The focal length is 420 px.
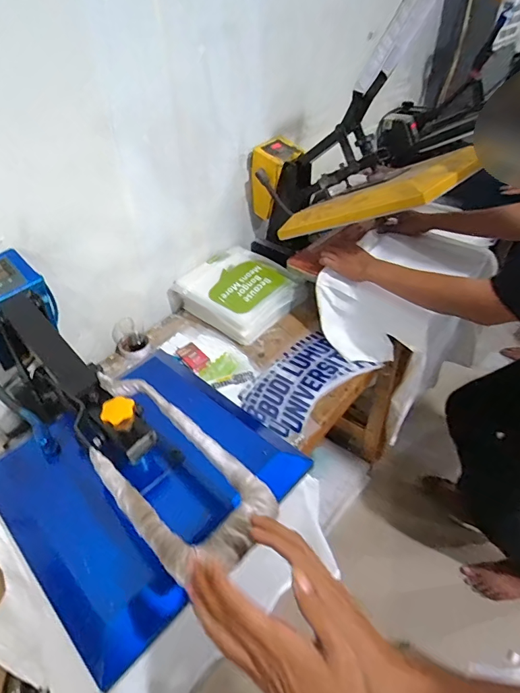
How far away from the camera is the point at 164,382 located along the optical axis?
0.742m

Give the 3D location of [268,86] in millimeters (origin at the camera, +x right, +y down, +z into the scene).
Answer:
(20, -748, 1169)

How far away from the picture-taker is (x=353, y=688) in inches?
13.34

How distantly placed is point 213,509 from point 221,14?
1000 millimetres

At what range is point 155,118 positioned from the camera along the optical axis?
87.5cm

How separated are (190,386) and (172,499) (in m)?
0.195

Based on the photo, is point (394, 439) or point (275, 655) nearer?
point (275, 655)

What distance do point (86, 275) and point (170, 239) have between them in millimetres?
248

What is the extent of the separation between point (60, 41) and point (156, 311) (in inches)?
25.84

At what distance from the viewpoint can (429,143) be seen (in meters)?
1.814

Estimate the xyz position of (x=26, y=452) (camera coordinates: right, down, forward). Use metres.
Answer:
(-0.364, 0.162, 0.630)

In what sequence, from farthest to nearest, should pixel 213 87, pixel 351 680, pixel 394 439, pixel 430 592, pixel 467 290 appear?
pixel 430 592, pixel 394 439, pixel 213 87, pixel 467 290, pixel 351 680

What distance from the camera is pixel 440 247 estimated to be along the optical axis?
1.220 m

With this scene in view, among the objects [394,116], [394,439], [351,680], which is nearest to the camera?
[351,680]

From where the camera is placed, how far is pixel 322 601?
0.374 metres

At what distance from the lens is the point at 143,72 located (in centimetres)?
80.2

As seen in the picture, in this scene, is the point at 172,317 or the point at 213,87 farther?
the point at 172,317

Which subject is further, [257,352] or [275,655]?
[257,352]

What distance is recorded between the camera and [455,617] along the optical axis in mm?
1477

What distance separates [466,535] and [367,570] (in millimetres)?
347

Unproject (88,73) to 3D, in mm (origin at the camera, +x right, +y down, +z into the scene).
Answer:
(-321, -507, 717)

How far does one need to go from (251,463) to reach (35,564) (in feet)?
1.048

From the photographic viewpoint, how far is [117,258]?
98.2cm
